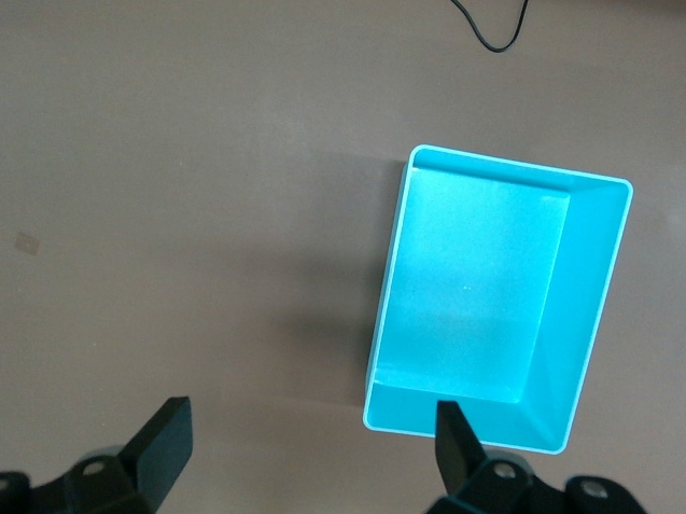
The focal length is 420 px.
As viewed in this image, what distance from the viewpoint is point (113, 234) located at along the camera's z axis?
53.6cm

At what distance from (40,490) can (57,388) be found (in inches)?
22.36

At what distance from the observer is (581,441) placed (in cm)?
57.9

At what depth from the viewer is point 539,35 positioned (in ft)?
1.656

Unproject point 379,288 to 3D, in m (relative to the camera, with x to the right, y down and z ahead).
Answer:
(0.048, 0.041, 0.547)

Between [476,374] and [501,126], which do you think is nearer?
[501,126]

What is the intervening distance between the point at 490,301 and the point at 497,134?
8.45 inches

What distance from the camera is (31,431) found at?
0.573 meters

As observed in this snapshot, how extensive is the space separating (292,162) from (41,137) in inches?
12.41

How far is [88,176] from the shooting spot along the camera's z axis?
52.6 cm

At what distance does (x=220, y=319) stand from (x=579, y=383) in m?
0.436

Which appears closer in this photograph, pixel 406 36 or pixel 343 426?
pixel 406 36

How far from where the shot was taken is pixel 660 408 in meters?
0.573

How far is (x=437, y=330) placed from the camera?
555mm

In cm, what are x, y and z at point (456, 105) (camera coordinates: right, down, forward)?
(14.0, -18.9, 51.6)

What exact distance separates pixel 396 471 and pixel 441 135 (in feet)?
1.515

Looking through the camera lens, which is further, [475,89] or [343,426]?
[343,426]

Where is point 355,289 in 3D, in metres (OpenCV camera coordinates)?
(0.017, 0.042, 0.547)

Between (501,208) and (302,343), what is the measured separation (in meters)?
0.314

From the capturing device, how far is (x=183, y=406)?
145mm

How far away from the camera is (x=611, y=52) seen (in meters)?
0.508
